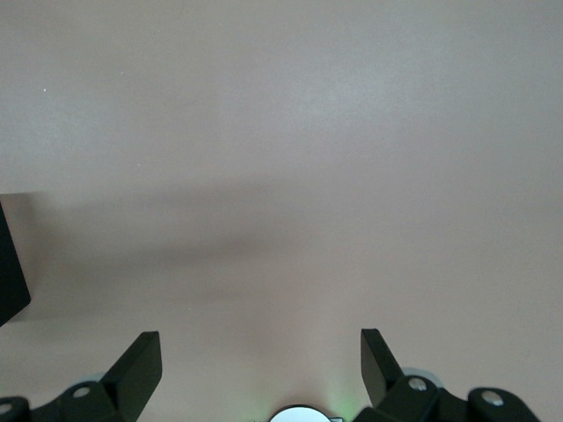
What is the distance between the camera and the spot at pixel (264, 189) in centimetres?
61.2 cm
What is the distance between the camera and the spot at pixel (359, 258) in centimetres?
63.7 cm
What is the distance between the camera and the spot at pixel (157, 79) in centimetres?
57.2 cm
